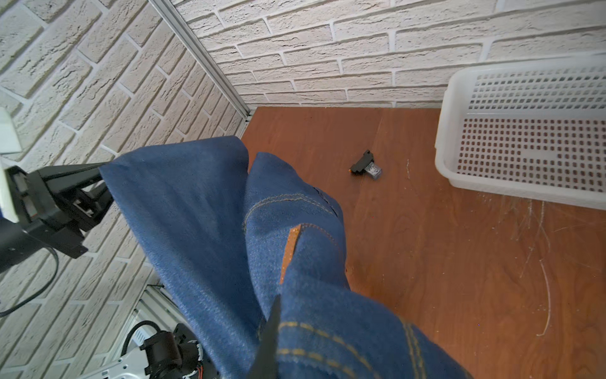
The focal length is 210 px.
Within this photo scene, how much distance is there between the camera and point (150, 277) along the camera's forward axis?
2.429ft

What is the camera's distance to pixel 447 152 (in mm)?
436

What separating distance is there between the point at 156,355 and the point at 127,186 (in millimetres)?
479

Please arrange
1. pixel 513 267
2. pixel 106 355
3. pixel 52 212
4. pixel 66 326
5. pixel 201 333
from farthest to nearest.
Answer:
pixel 106 355, pixel 66 326, pixel 513 267, pixel 52 212, pixel 201 333

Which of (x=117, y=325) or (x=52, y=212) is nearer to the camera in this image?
(x=52, y=212)

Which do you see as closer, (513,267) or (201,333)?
(201,333)

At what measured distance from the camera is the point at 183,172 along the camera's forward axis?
22.0 cm

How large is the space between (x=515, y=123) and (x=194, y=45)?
35.91 inches

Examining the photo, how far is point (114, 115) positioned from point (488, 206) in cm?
92.5

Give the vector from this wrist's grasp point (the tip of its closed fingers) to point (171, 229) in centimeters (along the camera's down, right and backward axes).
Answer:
(-1.8, -9.1, -7.1)

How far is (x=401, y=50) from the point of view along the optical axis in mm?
493

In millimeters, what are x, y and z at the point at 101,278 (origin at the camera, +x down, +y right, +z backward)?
(255, -549, -619)

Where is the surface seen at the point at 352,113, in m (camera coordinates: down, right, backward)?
(-0.217, 0.198, -0.687)

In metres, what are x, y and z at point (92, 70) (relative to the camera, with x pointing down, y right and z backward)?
(-0.267, -0.494, -0.531)

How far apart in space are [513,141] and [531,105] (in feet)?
0.263

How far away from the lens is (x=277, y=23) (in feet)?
1.826

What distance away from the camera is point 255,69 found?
74.1cm

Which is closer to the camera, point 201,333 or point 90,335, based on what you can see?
point 201,333

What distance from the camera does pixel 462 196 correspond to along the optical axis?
0.460m

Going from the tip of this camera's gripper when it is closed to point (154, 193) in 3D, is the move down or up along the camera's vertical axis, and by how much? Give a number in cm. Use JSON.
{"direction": "up", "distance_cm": 4.3}

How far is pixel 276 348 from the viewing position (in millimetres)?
63

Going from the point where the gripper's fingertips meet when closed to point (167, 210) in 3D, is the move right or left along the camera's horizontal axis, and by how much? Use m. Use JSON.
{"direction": "left", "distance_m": 0.103}

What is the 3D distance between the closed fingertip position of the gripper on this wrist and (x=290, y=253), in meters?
0.021

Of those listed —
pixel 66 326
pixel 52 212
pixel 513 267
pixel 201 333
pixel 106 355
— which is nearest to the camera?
pixel 201 333

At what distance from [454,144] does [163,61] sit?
84.2 centimetres

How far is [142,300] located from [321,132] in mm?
795

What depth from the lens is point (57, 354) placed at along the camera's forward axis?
0.563m
